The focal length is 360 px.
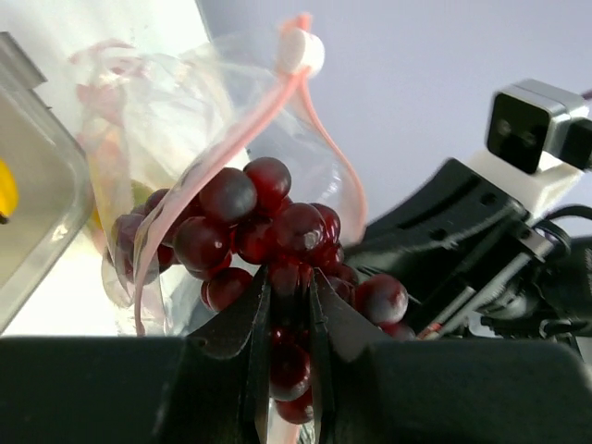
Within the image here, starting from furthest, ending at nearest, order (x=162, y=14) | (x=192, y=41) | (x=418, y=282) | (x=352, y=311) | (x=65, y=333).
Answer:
(x=192, y=41)
(x=162, y=14)
(x=65, y=333)
(x=418, y=282)
(x=352, y=311)

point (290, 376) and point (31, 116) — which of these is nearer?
point (290, 376)

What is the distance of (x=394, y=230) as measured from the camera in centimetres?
20.0

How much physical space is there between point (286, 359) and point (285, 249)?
39 millimetres

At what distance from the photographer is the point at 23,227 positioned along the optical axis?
262 mm

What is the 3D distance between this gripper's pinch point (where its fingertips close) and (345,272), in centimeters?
2.5

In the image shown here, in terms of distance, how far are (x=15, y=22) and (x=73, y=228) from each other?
20.0 centimetres

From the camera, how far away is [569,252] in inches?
9.04

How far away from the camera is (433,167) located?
715mm

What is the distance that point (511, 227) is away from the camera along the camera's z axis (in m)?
0.195

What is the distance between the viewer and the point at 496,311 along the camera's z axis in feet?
0.818

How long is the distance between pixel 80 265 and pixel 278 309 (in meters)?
0.328

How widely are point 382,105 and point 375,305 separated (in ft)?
1.945

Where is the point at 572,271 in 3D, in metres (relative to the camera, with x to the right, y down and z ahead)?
(0.174, 0.029, 0.225)

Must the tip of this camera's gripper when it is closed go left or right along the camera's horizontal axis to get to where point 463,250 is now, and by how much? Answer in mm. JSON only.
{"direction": "right", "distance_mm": 95}

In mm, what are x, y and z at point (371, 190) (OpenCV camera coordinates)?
(162, -77, 789)

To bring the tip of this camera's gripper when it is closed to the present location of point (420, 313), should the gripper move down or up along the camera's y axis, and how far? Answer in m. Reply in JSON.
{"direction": "down", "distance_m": 0.032}

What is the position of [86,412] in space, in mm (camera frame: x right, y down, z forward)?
(-18, 16, 30)

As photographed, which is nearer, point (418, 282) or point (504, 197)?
point (504, 197)

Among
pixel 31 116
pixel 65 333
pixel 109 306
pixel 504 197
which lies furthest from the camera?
pixel 109 306

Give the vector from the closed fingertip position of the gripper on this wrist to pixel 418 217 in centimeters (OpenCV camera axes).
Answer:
(7.1, -2.4, 5.5)

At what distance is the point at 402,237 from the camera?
195 millimetres

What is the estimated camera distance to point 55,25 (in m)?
0.344

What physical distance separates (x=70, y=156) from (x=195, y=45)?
36.2 centimetres

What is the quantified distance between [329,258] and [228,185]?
5.1cm

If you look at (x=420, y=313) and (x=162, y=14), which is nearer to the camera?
(x=420, y=313)

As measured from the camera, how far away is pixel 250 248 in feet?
0.464
